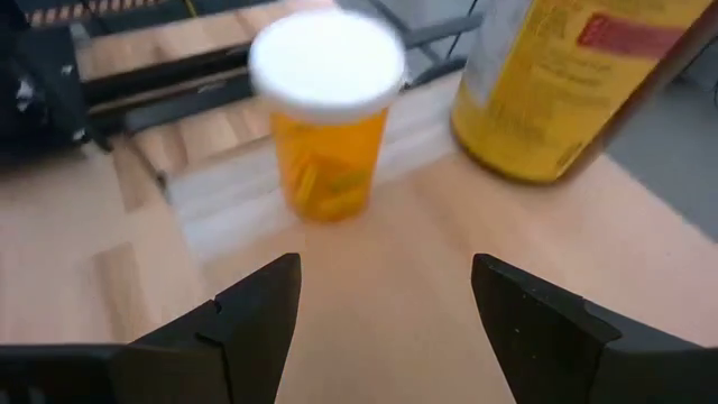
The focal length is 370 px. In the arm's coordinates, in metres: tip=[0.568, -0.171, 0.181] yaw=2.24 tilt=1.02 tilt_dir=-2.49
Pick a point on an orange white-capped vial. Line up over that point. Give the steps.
Orange white-capped vial: at (327, 112)
Where the gripper would land: (383, 304)
Gap right in the picture ≈ -0.019 m
Gap up in the picture ≈ 0.026 m
Picture right, in the arm's axes = (cos(yaw), sin(yaw)) = (cos(2.24), sin(2.24)) = (-0.620, 0.784)
Picture up, in the arm's axes = (-sin(yaw), cos(yaw)) = (-0.784, -0.620)
Move = gap right · picture right + gap up · picture up = -0.019 · (-0.620, 0.784) + 0.026 · (-0.784, -0.620) = (-0.009, -0.031) m
New position = tip + move = (0.568, -0.171) + (-0.009, -0.031) = (0.559, -0.202) m
Distance to move = √((-0.009)² + (-0.031)²) = 0.032 m
Already lined up (within 0.02 m)? 0.032 ≥ 0.02, so no
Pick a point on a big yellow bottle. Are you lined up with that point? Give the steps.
Big yellow bottle: at (567, 79)
Where the gripper would land: (383, 304)
Gap right in the picture ≈ 0.059 m
Gap up in the picture ≈ 0.053 m
Picture right, in the arm's axes = (cos(yaw), sin(yaw)) = (cos(2.24), sin(2.24)) = (-0.620, 0.784)
Picture up, in the arm's axes = (-sin(yaw), cos(yaw)) = (-0.784, -0.620)
Move = gap right · picture right + gap up · picture up = 0.059 · (-0.620, 0.784) + 0.053 · (-0.784, -0.620) = (-0.078, 0.013) m
New position = tip + move = (0.568, -0.171) + (-0.078, 0.013) = (0.490, -0.158) m
Distance to move = √((-0.078)² + 0.013²) = 0.079 m
Lined up (within 0.02 m)? 0.079 ≥ 0.02, so no
